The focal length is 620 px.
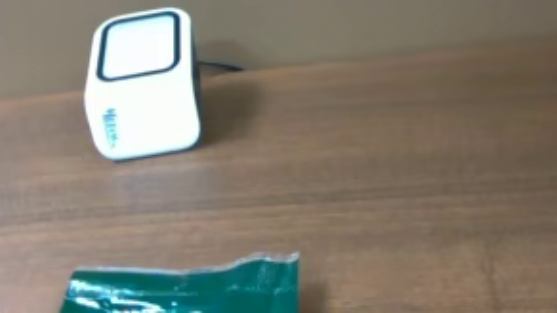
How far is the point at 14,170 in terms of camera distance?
0.54 metres

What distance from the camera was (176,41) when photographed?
529 millimetres

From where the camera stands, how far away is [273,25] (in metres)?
0.61

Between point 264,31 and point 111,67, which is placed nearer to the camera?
point 111,67

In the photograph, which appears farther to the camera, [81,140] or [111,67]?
[81,140]

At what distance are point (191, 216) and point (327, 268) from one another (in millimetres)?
114

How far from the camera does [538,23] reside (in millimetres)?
591

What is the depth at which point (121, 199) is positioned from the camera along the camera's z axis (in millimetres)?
477

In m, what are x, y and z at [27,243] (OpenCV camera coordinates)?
(-0.177, 0.061, 0.449)

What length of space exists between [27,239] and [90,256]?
0.197ft

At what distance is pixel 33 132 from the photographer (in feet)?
1.97

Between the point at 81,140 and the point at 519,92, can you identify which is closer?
the point at 519,92

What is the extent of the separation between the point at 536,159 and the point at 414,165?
8.4 cm

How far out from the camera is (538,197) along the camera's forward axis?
0.40m

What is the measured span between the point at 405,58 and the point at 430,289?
30.6 cm

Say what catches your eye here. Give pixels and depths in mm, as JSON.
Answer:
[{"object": "scanner", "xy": [144, 83], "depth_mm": 500}]

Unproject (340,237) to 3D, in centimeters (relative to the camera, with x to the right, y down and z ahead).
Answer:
(3.9, 5.0, 39.8)

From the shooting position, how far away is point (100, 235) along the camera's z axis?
44.1cm
